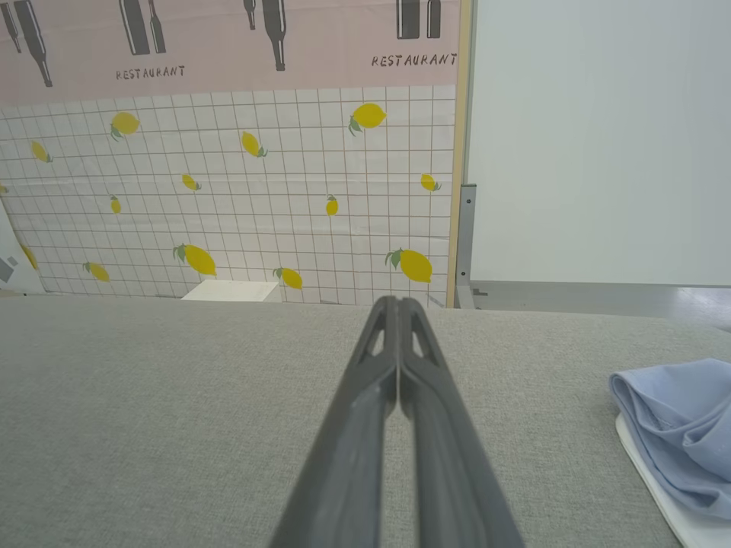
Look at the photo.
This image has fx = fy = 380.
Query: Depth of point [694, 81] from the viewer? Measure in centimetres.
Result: 79.4 centimetres
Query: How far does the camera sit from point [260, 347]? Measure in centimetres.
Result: 38.5 centimetres
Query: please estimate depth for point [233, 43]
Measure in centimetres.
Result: 79.4 centimetres
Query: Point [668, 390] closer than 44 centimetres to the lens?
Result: Yes
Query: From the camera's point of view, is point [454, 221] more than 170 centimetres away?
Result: No
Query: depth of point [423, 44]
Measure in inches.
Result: 29.0 inches
